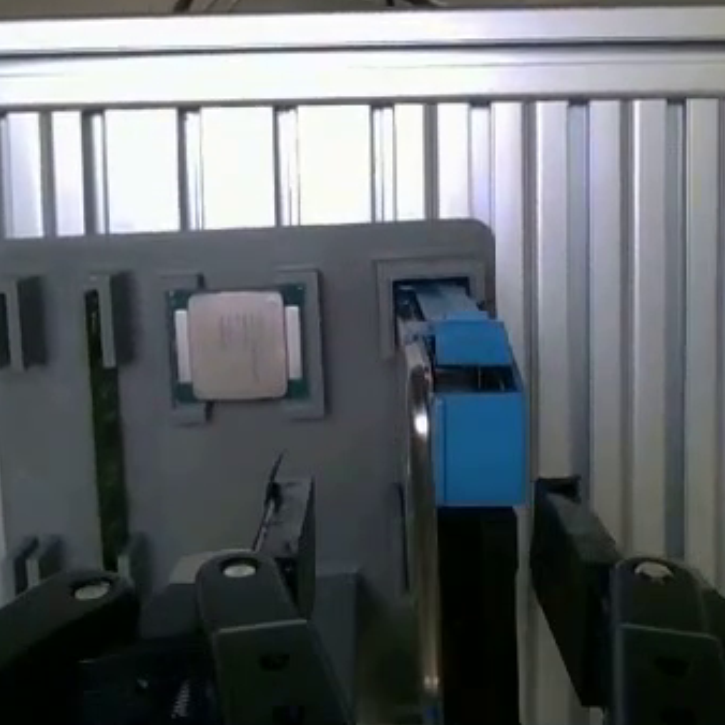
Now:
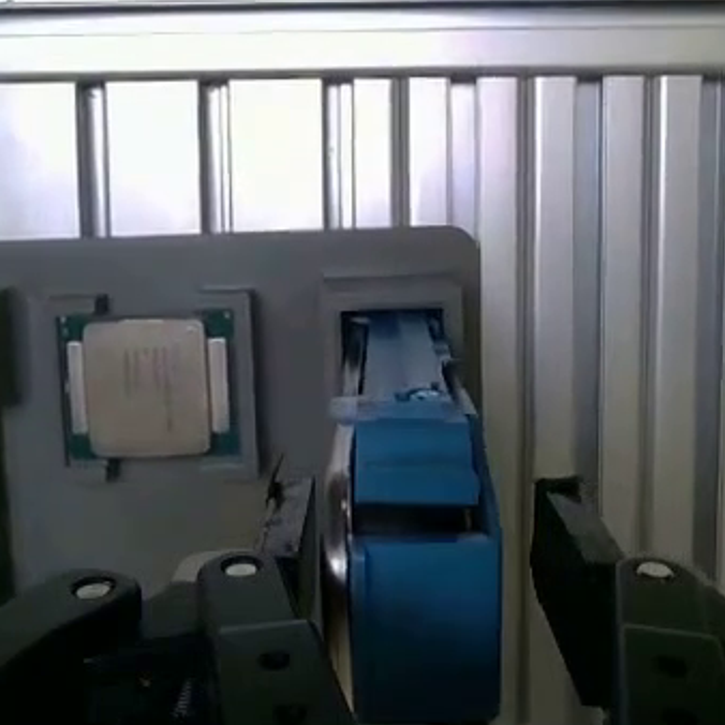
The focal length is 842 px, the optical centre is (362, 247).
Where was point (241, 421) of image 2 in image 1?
[310, 371]
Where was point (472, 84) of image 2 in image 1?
[487, 108]
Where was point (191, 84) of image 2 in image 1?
[267, 110]
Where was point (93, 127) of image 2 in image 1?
[189, 143]
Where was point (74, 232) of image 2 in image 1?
[175, 226]
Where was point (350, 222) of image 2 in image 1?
[392, 216]
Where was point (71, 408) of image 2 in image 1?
[178, 362]
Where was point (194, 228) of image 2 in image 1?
[270, 222]
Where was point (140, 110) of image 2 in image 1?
[227, 130]
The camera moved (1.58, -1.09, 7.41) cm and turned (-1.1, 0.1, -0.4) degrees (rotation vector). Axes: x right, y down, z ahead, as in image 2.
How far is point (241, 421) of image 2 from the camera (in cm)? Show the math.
In image 1: (310, 371)
Lens distortion: small
Corrected for the turn = (310, 371) rotated by (1.1, -0.1, 0.4) degrees = (308, 354)
Disparity in x = 308 − 241 = 67 px
Pixels from centre = 308 − 362 = -54 px
Depth = (focal length × move right − pixels from centre × move ahead) ÷ disparity = (842 × 1.58 − (-54) × 7.41) ÷ 67 = (1330.36 − (-400.14)) ÷ 67 = 1730.5 ÷ 67 = 25.8 cm
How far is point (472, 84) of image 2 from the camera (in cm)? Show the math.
In image 1: (487, 108)
Lens distortion: small
Corrected for the turn = (487, 108) rotated by (1.1, -0.1, 0.4) degrees = (487, 92)
Disparity in x = 487 − 472 = 15 px
Pixels from centre = 487 − 362 = 125 px
Depth = (focal length × move right − pixels from centre × move ahead) ÷ disparity = (842 × 1.58 − 125 × 7.41) ÷ 15 = (1330.36 − 926.25) ÷ 15 = 404.11 ÷ 15 = 26.9 cm
